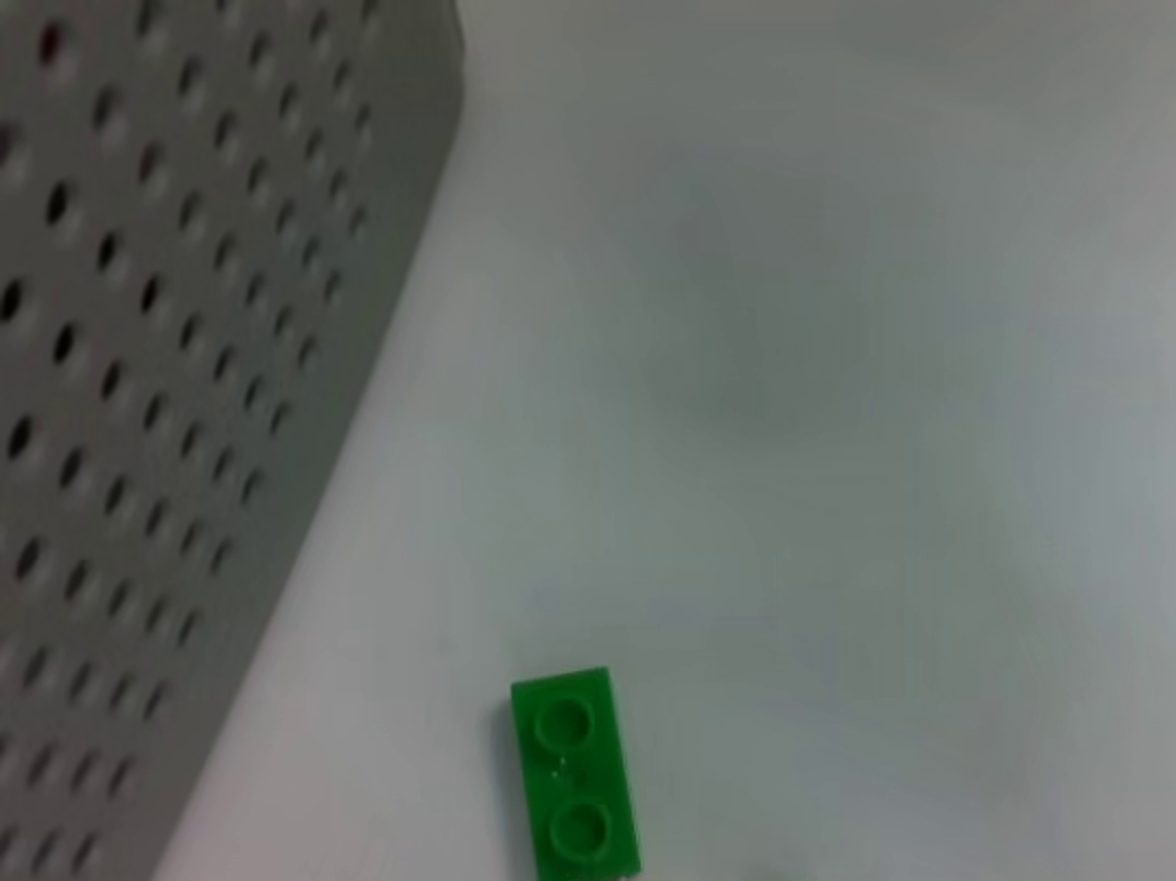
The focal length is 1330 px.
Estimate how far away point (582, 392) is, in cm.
23.2
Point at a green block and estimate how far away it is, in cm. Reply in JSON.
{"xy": [565, 715], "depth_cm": 21.1}
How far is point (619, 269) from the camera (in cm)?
23.7
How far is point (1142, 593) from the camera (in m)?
0.220
